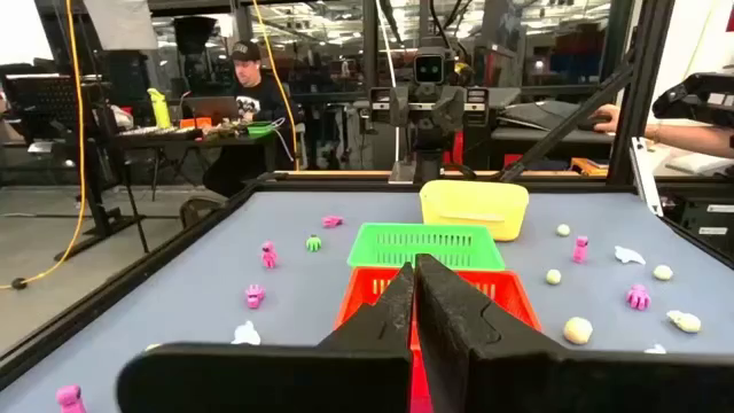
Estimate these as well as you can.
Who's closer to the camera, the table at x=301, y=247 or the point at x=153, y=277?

The point at x=153, y=277

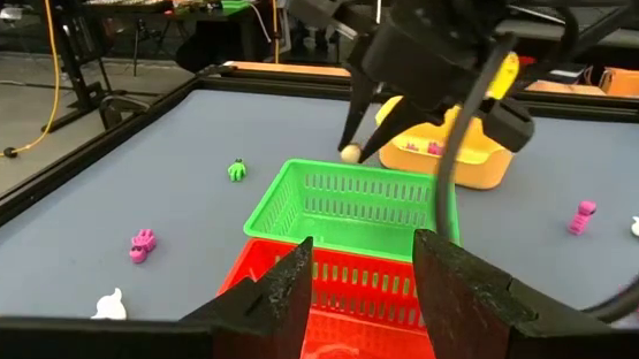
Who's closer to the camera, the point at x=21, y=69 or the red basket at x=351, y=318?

The red basket at x=351, y=318

